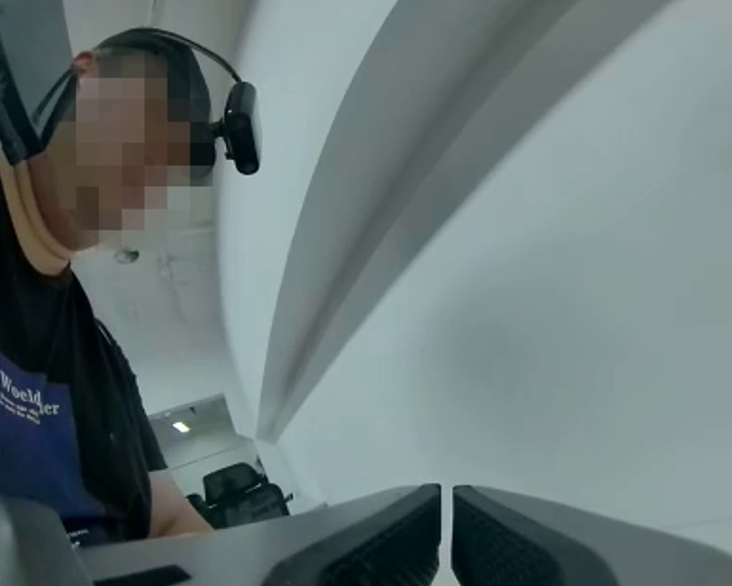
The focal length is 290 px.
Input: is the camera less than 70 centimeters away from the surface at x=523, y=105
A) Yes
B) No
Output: A
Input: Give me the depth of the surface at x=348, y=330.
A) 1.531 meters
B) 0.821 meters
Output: B
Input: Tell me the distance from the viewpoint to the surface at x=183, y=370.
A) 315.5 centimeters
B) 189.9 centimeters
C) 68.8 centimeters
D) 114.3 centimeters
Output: A
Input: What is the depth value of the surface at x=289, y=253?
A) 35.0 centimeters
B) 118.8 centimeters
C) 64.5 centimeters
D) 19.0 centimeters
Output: C
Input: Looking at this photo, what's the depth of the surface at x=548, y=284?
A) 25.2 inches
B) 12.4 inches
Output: B
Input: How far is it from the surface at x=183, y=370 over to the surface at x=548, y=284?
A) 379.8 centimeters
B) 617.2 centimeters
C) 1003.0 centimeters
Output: A
